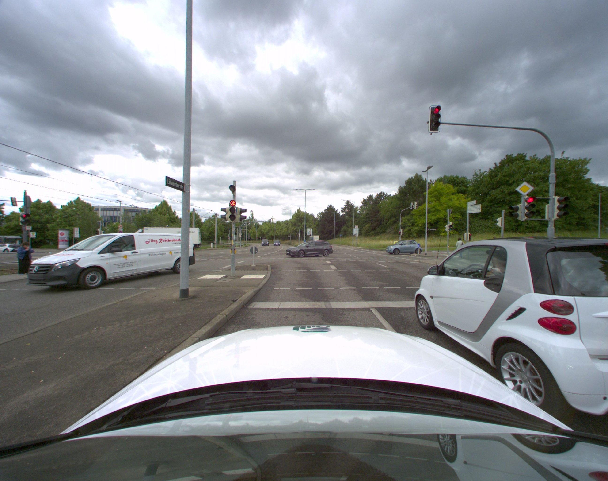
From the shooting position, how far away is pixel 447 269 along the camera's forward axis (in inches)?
137

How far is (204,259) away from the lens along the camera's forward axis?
18.2 meters

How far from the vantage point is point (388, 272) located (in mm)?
10402

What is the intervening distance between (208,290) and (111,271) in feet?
14.7

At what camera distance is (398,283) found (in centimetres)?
764

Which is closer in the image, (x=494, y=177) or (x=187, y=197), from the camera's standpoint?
(x=187, y=197)

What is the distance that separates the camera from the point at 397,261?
50.6 feet

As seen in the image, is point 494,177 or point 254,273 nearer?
point 254,273

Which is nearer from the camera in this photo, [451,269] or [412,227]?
[451,269]

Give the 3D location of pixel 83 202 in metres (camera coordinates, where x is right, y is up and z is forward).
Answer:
(-54.58, 8.70, 55.33)

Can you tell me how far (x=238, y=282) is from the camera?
319 inches

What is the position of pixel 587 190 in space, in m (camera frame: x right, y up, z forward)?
(57.18, 9.88, 46.51)

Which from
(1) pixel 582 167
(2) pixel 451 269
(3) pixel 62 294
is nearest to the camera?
(2) pixel 451 269

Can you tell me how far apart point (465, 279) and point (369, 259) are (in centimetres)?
1494

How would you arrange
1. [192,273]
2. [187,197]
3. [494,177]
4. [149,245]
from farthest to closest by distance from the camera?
[494,177]
[192,273]
[149,245]
[187,197]

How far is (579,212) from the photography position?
41.3 metres

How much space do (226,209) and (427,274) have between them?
7802 mm

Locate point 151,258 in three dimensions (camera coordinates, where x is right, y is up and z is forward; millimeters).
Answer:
(-6430, -792, 9324)

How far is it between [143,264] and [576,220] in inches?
2503

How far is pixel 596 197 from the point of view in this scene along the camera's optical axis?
44449 mm

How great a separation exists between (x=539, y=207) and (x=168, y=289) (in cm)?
5780

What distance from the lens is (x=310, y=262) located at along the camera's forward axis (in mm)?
14933

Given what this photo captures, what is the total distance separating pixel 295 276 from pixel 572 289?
8.08 m
